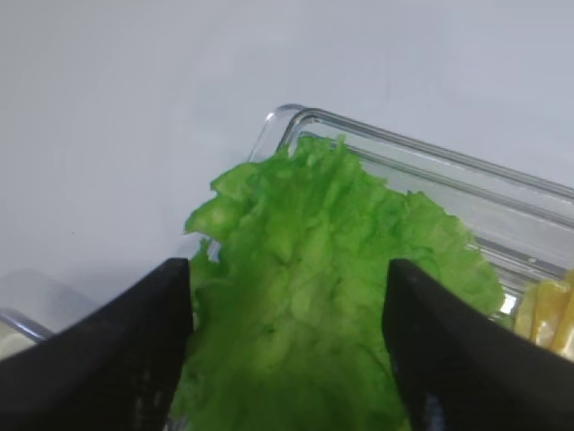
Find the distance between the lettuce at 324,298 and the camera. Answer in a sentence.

Relative to the camera, the lettuce at 324,298 sits at a depth of 16.9 centimeters.

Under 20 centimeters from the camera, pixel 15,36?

no

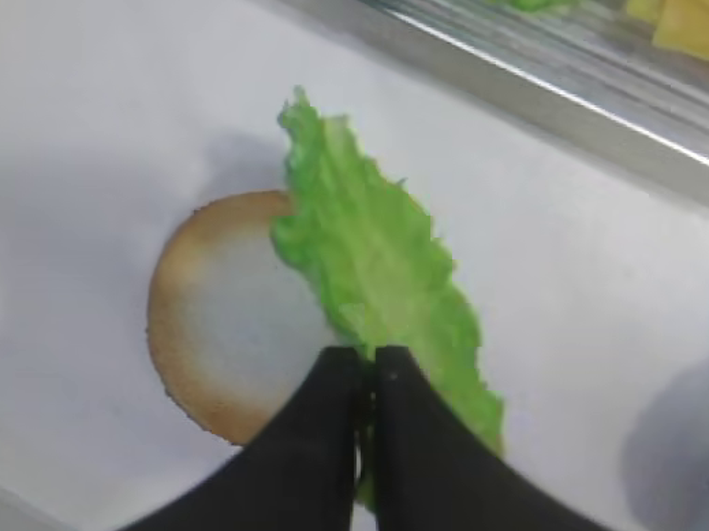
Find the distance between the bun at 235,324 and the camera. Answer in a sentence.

Relative to the camera, the bun at 235,324 sits at a depth of 24.8 centimeters.

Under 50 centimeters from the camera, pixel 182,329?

yes

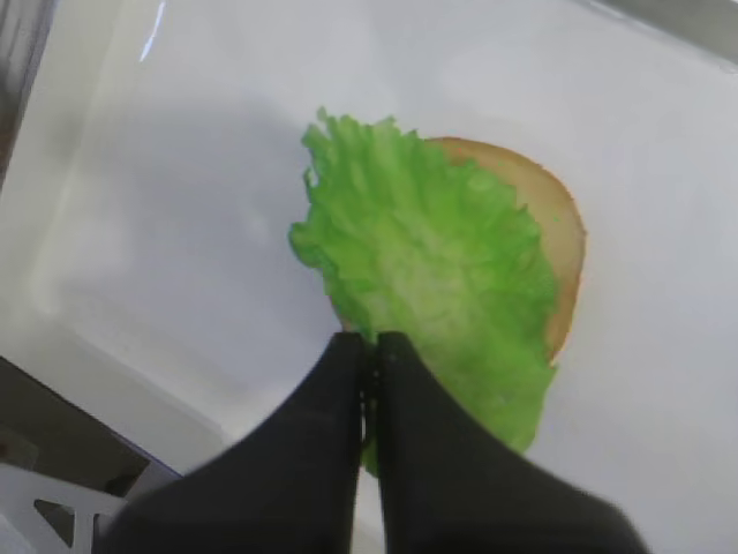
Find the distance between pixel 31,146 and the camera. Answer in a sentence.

Relative to the camera, pixel 31,146 sits at a depth of 24.2 centimeters.

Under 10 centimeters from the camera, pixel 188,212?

no

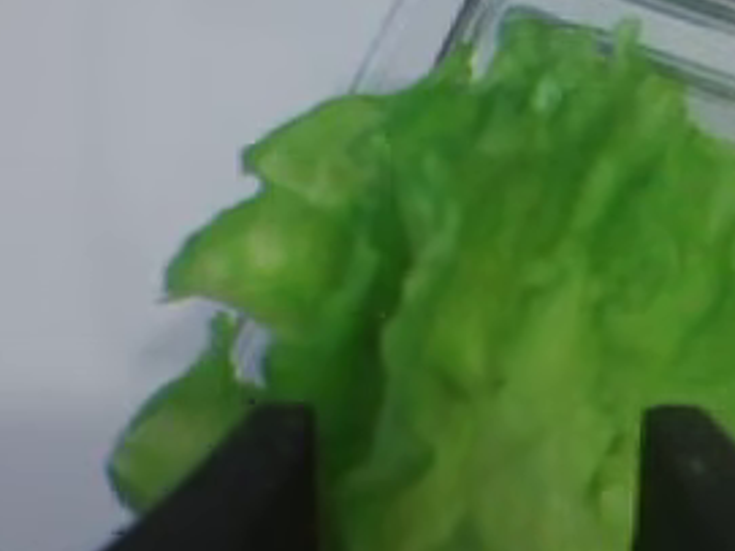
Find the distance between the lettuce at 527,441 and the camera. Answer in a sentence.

Relative to the camera, the lettuce at 527,441 sits at a depth of 16.4 centimeters.

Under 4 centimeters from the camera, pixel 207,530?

no

